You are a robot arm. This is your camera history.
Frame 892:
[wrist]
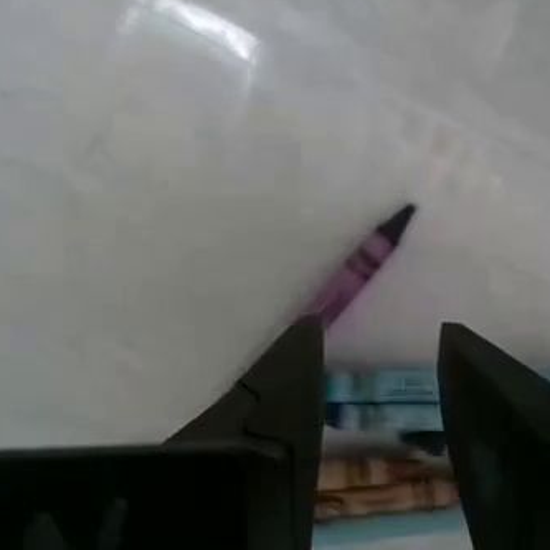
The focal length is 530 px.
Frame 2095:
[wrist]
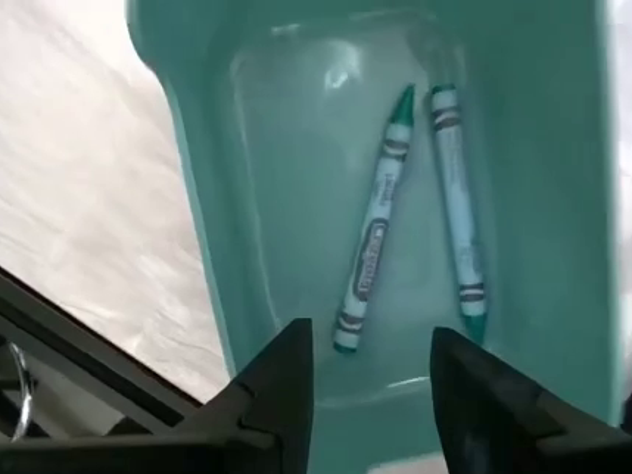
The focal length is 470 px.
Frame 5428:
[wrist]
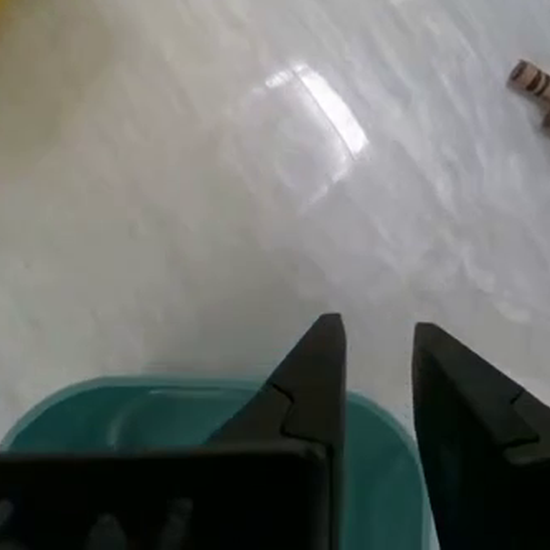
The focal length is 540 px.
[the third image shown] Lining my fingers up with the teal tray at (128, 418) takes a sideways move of 8.0 centimeters left.
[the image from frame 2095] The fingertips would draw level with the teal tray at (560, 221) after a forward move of 3.4 centimeters.
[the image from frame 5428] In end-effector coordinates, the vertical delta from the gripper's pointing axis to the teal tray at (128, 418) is 5.7 centimeters down.
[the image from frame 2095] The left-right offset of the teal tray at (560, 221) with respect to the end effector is 5.4 centimeters right.
